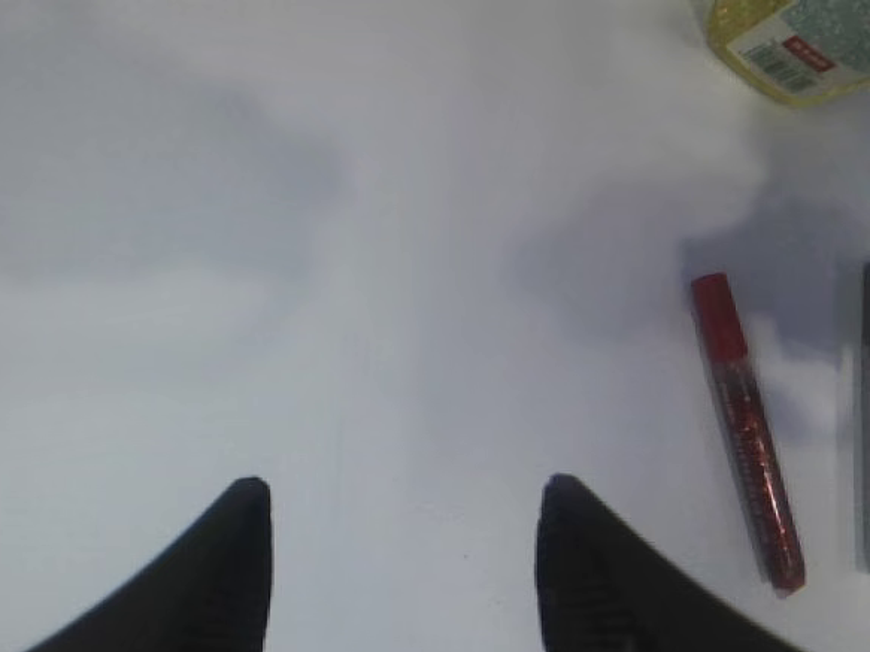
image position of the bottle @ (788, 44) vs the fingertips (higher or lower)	Higher.
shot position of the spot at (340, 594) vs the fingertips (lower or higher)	Lower.
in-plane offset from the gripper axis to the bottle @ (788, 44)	Right: 5.2 inches, up: 2.9 inches.
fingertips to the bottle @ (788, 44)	9.1 inches.
